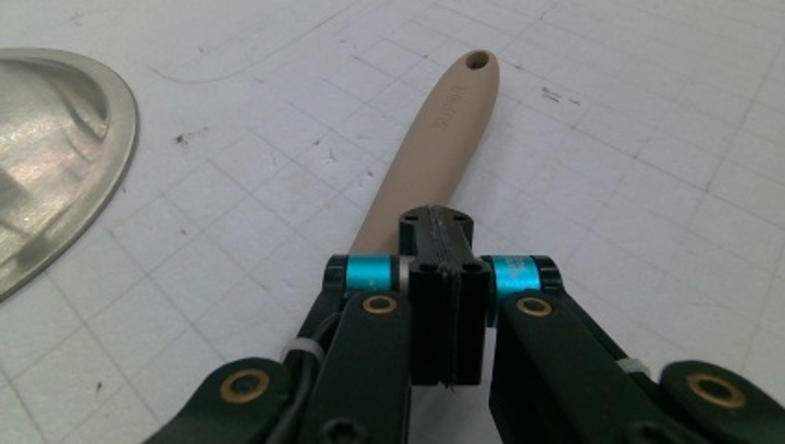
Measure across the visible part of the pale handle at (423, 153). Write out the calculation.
True size ≈ 2.1 cm
Edges: (402, 142), (461, 173)
Size in the image = √((461 - 402)² + (173 - 142)²) = 67 px
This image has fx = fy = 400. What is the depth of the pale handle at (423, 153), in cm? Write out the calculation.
Distance = focal length × true size / size in the image = 400 × 2.1 / 67 = 12.5 cm
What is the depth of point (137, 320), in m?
0.11
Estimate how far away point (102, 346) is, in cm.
10.8
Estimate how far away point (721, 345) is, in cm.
10.6
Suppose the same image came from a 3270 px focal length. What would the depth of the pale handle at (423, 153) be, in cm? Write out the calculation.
Distance = focal length × true size / size in the image = 3270 × 2.1 / 67 = 102.5 cm
